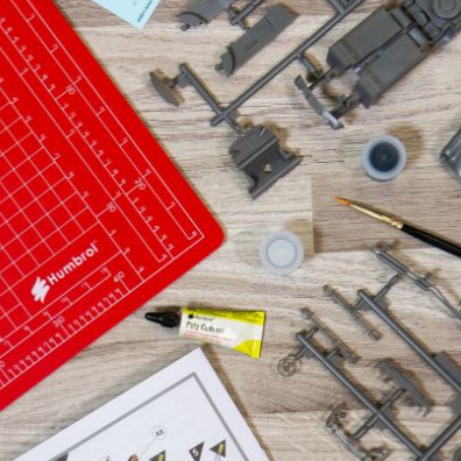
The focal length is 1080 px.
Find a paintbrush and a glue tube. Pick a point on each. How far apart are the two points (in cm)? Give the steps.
Paintbrush: at (427, 239), depth ≈ 52.1 cm
Glue tube: at (217, 327), depth ≈ 52.4 cm
Difference in the image plane ≈ 11.1 cm
Depth difference = 52.4 - 52.1 = 0.3 cm
Total distance = √(difference in the image plane² + depth difference²) = √(11.1² + 0.3²) = 11.1 cm
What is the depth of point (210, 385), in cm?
52.8
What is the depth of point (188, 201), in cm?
53.1
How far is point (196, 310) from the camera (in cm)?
52.8
